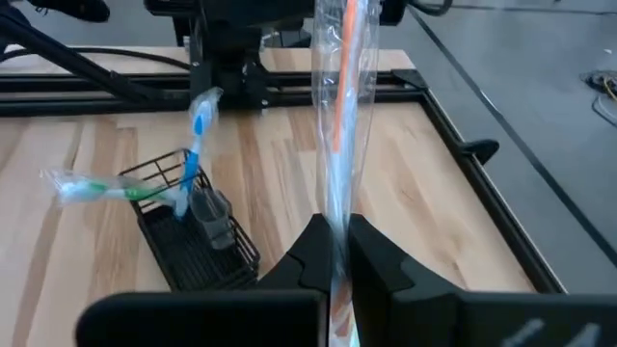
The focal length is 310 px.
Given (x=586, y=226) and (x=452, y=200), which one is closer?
(x=452, y=200)

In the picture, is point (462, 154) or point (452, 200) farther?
point (462, 154)

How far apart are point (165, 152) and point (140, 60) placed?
22.9cm

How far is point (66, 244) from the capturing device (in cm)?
35.5

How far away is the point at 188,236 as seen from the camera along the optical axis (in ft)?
1.225

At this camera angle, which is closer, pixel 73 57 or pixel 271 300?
pixel 271 300

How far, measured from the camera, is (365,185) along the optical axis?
1.559 ft

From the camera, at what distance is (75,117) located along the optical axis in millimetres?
468

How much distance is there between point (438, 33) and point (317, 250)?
321.6 centimetres

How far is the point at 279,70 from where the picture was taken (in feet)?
1.994

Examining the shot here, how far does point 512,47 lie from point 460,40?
0.518 meters

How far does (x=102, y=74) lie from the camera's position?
1.427 ft

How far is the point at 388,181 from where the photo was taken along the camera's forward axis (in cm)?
48.7

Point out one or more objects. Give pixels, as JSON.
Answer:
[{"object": "blue toothbrush", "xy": [196, 145]}, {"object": "clear wrapper", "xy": [334, 217]}]

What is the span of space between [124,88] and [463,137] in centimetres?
55.6

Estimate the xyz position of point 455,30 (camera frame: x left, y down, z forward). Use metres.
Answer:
(-1.366, -1.335, 2.881)

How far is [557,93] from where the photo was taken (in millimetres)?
2467

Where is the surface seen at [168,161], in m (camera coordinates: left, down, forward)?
(0.200, -0.018, 0.445)
